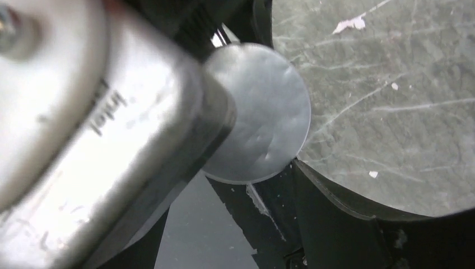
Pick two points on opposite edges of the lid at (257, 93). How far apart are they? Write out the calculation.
Real span ≈ 8.1 cm
Endpoints: (256, 182), (259, 44)
Apparent span = sqrt((259 - 256)^2 + (182 - 44)^2) = 138 px
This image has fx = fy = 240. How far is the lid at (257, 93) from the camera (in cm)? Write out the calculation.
Depth = focal length * real span / apparent span = 240 * 8.1 / 138 = 14.1 cm
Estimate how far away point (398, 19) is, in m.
0.247
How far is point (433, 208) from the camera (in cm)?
29.2
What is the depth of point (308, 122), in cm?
14.9
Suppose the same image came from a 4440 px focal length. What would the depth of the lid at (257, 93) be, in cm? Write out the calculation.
Depth = focal length * real span / apparent span = 4440 * 8.1 / 138 = 260.6 cm
